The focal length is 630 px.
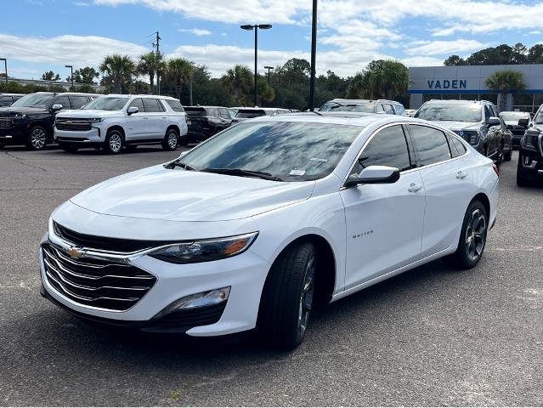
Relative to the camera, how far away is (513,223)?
8961 mm

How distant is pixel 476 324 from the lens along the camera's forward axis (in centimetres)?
473

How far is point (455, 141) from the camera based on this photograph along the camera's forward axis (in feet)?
20.9

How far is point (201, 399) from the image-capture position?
3.41 m

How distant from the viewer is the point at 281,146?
4.97 meters

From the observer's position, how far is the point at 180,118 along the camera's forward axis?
21.8 meters

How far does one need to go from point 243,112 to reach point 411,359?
69.3 feet

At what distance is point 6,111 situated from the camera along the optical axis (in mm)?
19203

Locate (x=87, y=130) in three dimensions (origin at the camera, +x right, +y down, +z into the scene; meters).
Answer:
(-5.44, -2.18, 18.58)

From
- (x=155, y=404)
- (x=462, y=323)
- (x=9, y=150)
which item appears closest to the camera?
(x=155, y=404)

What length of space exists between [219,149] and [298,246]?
5.26 ft

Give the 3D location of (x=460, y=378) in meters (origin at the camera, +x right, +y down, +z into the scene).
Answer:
(1.14, 1.05, 3.77)

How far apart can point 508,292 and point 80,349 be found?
368cm

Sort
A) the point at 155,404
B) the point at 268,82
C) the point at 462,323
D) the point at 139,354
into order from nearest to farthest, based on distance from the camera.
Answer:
the point at 155,404
the point at 139,354
the point at 462,323
the point at 268,82

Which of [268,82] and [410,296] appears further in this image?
[268,82]

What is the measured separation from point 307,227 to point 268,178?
63 centimetres

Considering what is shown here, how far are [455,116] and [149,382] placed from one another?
12813mm

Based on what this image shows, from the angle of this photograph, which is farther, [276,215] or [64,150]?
[64,150]

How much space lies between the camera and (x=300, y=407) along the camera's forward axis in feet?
11.0

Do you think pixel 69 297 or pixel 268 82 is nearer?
pixel 69 297

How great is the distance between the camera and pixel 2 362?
150 inches

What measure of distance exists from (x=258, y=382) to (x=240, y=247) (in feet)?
2.59

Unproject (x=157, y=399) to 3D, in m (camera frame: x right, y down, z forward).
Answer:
(-0.62, 1.06, 3.40)
